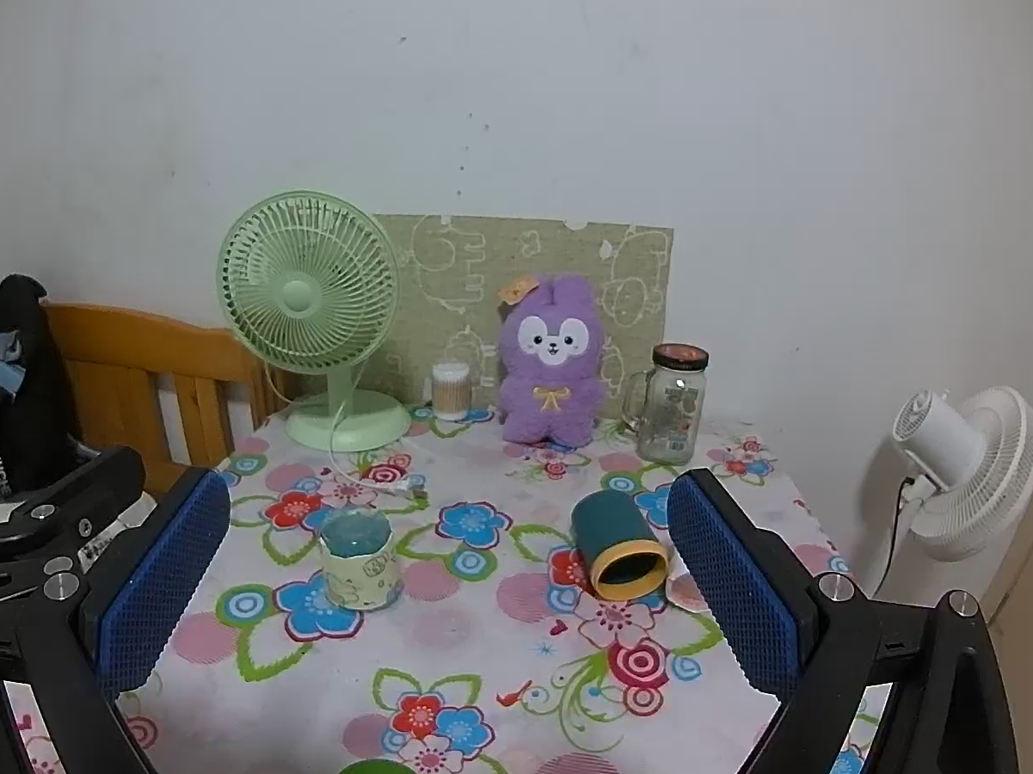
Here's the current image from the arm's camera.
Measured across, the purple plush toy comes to thirteen centimetres.
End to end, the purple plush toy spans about twenty-one centimetres.
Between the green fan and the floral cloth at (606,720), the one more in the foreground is the floral cloth.
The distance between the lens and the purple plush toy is sixty-six centimetres.
